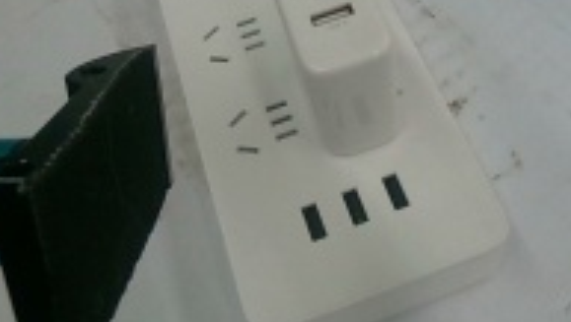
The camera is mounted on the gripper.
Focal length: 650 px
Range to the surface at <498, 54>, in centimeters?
25.9 cm

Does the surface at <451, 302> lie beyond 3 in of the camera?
Yes

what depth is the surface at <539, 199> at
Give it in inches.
8.9 in

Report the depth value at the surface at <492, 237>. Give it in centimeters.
19.3 cm

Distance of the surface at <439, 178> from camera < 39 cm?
Yes

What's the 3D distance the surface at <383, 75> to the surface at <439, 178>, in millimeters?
39 mm

